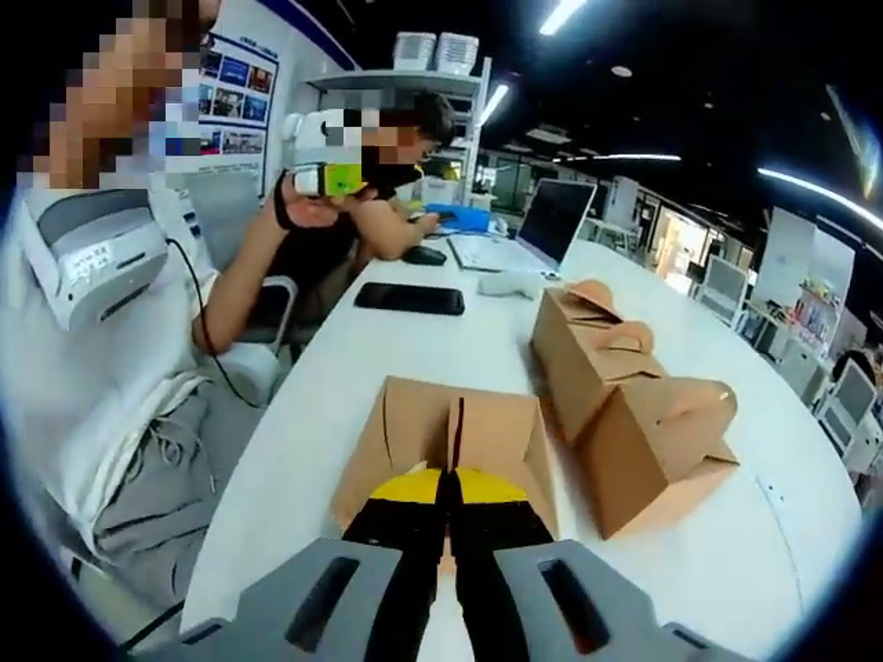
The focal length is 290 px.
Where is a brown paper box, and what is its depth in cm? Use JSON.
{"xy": [654, 454], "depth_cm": 13.5}
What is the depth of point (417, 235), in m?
0.730
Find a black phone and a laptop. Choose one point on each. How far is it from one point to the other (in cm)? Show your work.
Black phone: at (375, 295), depth ≈ 45.2 cm
Laptop: at (559, 203), depth ≈ 71.8 cm
Difference across the image ≈ 52.7 cm
Depth difference = 71.8 - 45.2 = 26.6 cm
Distance = sqrt(difference across the image^2 + depth difference^2) = sqrt(52.7^2 + 26.6^2) = 59.0 cm
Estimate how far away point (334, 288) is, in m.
0.868
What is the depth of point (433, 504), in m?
0.085
